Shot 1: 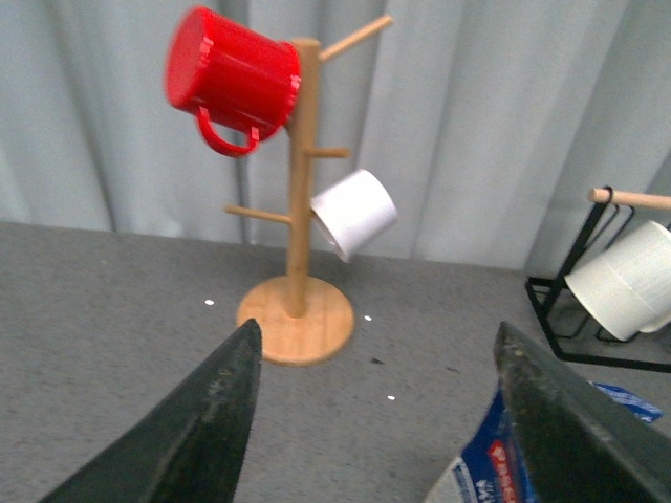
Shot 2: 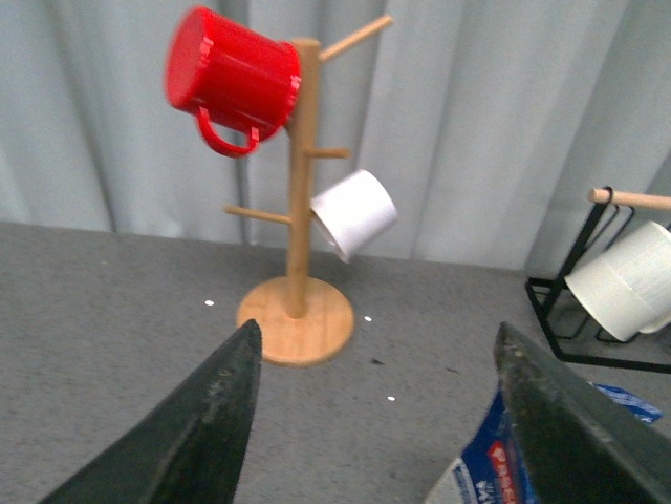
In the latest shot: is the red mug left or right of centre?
left
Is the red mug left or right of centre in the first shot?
left
